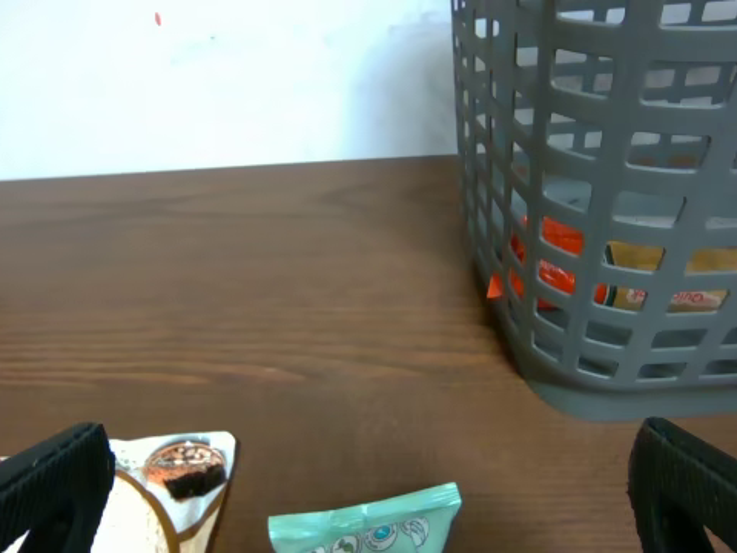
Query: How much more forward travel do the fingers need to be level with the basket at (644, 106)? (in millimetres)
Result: 98 millimetres
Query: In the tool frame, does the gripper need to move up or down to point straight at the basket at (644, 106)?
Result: Up
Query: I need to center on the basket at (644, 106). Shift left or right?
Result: Right
